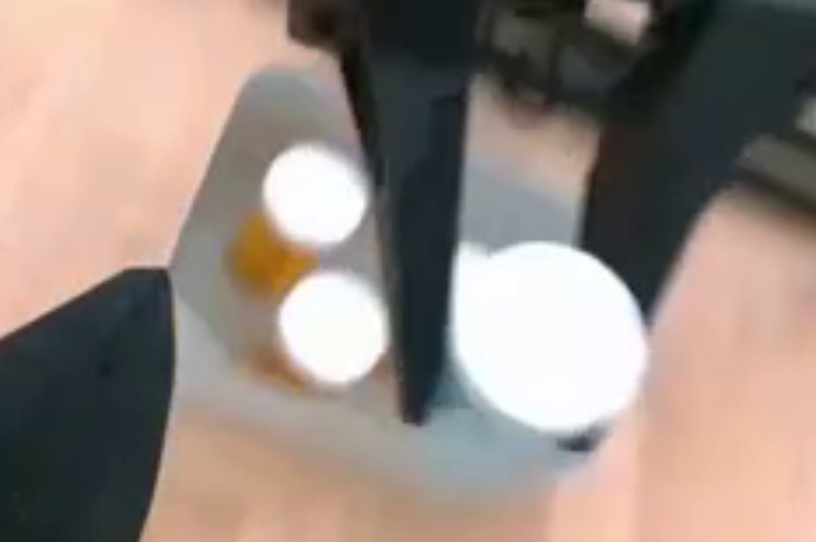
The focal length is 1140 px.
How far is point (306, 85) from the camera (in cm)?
50.5
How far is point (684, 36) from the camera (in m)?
0.187
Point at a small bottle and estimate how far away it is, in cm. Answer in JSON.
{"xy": [313, 201], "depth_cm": 48.7}
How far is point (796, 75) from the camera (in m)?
0.181
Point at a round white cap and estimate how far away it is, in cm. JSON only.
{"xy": [548, 330], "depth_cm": 15.6}
